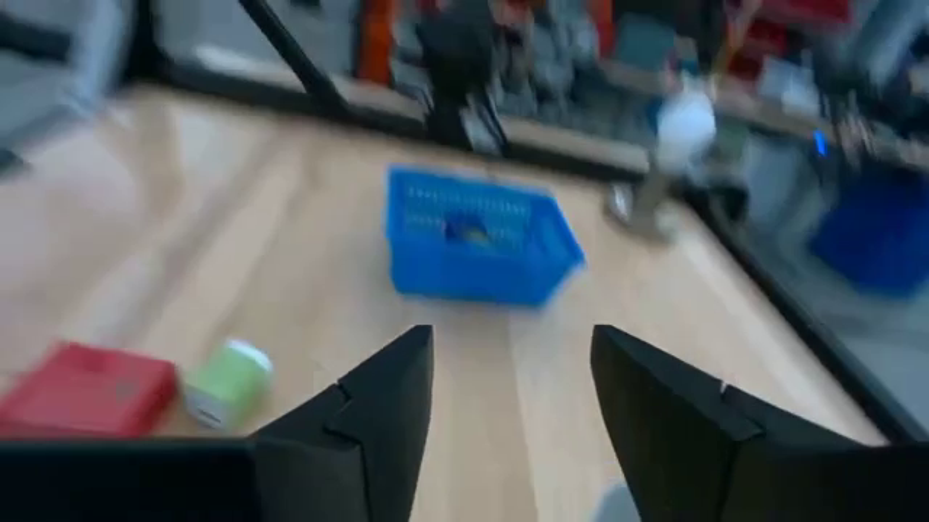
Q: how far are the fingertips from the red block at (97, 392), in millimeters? The red block at (97, 392) is 212 millimeters away.
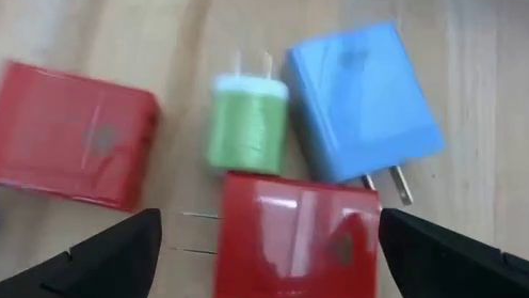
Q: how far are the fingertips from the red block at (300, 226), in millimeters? The red block at (300, 226) is 11 millimeters away.
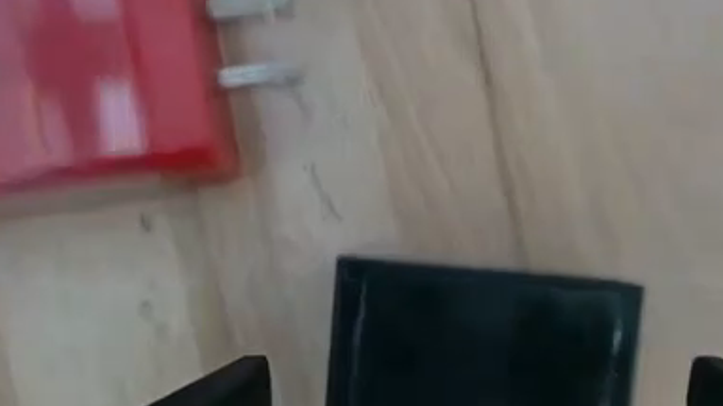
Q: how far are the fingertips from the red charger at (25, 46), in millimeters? The red charger at (25, 46) is 96 millimeters away.
